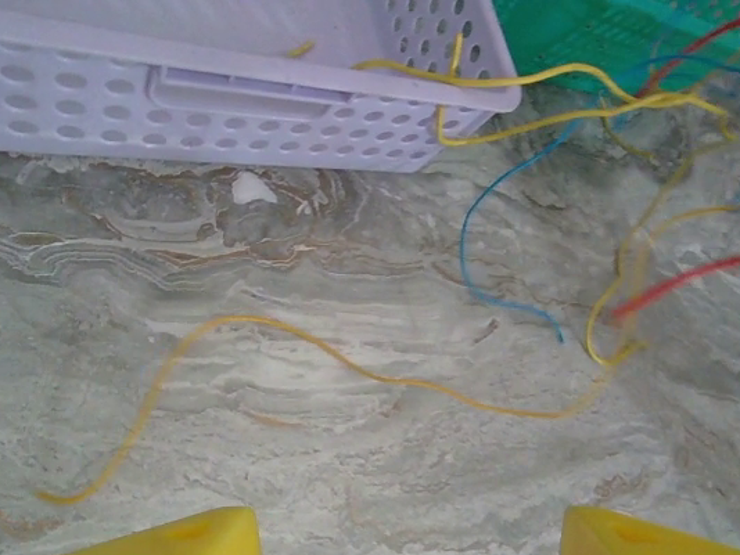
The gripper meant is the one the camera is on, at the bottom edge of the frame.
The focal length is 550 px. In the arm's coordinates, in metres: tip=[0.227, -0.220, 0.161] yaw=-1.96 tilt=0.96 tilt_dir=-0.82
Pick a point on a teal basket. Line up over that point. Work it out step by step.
Teal basket: pixel (611, 35)
Spot straight below the gripper: (217, 549)
Error right in the picture ~ 0.185 m
Error up in the picture ~ 0.304 m
Picture right, in the arm's axes = (cos(yaw), sin(yaw)) = (cos(-1.96), sin(-1.96)) = (-0.379, -0.925)
Picture up, in the arm's axes = (-sin(yaw), cos(yaw)) = (0.925, -0.379)
Move = error right * picture right + error up * picture up = 0.185 * (-0.379, -0.925) + 0.304 * (0.925, -0.379) = (0.211, -0.286) m
Goal = tip + move = (0.227, -0.220) + (0.211, -0.286) = (0.438, -0.506) m
Distance to move = sqrt(0.211**2 + (-0.286)**2) = 0.355 m
Lined up already (within 0.02 m)? 0.355 >= 0.02, so no
